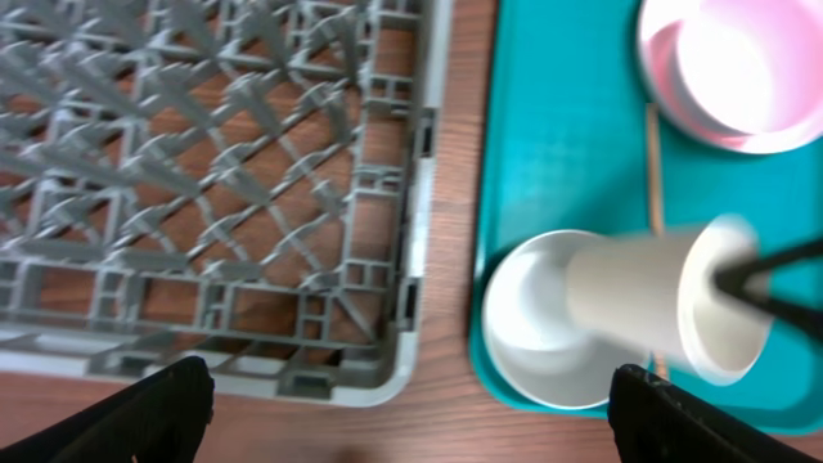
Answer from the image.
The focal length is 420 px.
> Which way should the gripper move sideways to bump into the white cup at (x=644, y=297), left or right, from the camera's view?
right
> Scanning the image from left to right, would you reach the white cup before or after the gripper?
after
